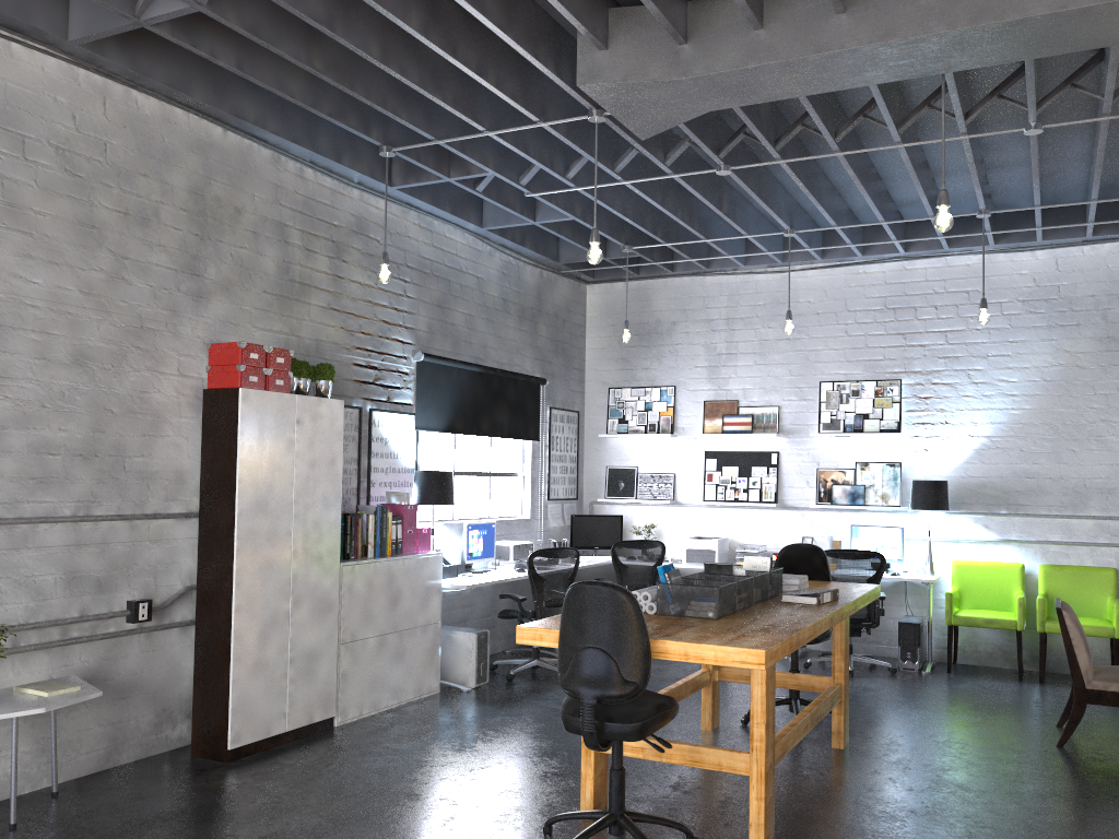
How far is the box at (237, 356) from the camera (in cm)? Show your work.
Edges: (208, 353), (265, 355)
Actual size ≈ 32.7 cm
Size in pixels = √((265 - 208)² + (355 - 353)²) = 57 px
Focal length ≈ 970 px
Distance = focal length × actual size / size in pixels = 970 × 32.7 / 57 = 556.5 cm
